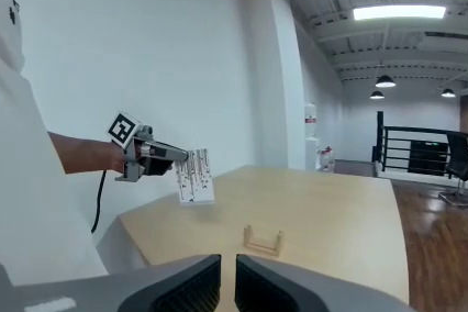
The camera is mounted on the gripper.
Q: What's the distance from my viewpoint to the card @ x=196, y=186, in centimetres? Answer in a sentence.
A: The camera is separated from the card @ x=196, y=186 by 39.3 cm.
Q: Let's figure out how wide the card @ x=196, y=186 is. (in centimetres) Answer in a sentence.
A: Edge to edge, the card @ x=196, y=186 spans 8.3 cm.
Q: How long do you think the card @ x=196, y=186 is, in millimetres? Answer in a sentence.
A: End to end, the card @ x=196, y=186 spans about 127 mm.
